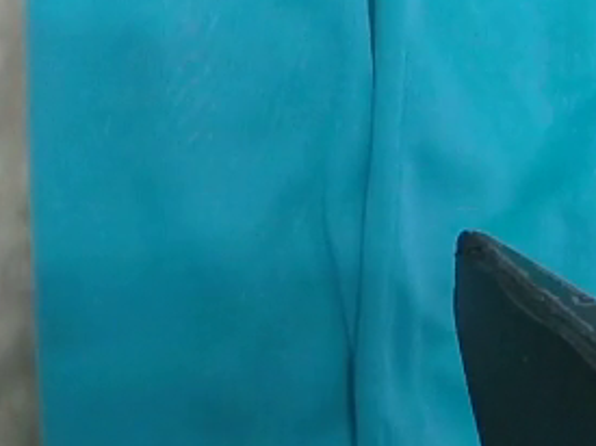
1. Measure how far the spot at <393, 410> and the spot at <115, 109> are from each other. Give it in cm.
Somewhere around 12.9 centimeters.
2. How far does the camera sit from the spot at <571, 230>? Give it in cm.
Looks like 30.7 centimeters.
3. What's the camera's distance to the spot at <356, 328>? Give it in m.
Close to 0.277 meters.
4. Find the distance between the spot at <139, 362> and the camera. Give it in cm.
I'd say 25.4 centimeters.
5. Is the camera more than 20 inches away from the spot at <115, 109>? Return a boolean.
False
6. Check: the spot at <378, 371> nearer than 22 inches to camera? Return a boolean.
True
